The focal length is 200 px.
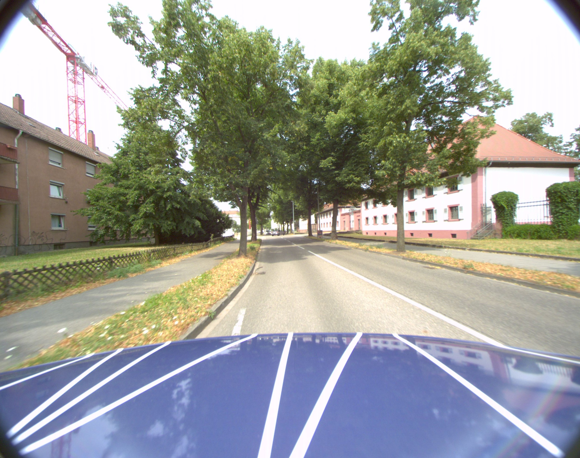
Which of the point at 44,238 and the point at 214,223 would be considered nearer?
the point at 44,238

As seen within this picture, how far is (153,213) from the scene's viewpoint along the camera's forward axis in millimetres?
16636

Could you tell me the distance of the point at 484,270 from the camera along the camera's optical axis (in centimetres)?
706

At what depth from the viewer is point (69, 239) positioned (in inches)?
726

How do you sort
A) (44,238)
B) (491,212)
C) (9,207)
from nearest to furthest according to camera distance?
(9,207), (44,238), (491,212)

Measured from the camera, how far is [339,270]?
8.51m

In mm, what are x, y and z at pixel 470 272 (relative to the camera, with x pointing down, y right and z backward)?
(1358, 5938, -6760)

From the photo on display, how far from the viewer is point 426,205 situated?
25071mm

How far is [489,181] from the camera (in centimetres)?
1897

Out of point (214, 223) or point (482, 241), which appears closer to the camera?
point (482, 241)

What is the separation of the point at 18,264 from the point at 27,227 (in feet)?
23.5

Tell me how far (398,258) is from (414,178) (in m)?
4.17

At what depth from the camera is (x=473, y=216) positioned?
19434 millimetres

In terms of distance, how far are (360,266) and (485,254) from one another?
6.36m

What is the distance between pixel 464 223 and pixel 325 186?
14.4 m

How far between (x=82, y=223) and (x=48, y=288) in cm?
2038

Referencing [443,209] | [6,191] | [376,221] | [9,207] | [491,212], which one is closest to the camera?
[6,191]

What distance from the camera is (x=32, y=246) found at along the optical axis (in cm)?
1550

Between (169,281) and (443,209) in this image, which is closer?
(169,281)

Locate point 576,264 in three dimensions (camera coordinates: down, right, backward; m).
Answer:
(1.15, 10.02, -7.14)

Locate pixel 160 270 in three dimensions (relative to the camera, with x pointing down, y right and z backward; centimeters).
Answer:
(161, -538, -838)

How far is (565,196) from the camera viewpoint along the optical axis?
13.2 m

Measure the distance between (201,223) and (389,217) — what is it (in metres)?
27.5
